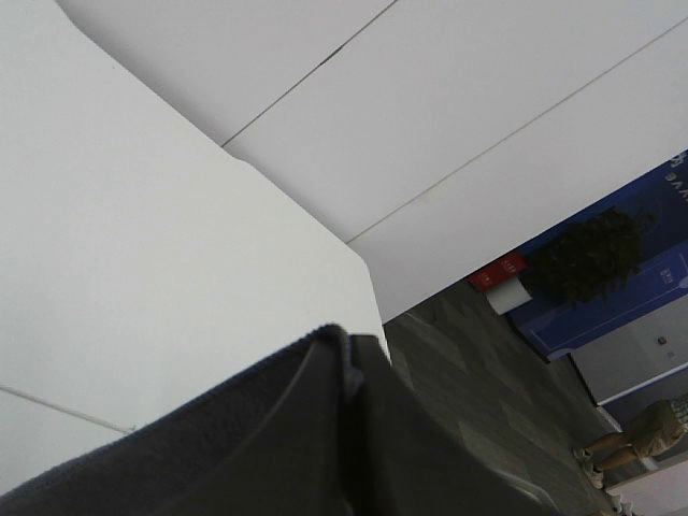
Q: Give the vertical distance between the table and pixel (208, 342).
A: 0.0 centimeters
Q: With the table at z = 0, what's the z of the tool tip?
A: 36.2 centimeters
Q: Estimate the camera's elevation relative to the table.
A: 42.1 centimeters
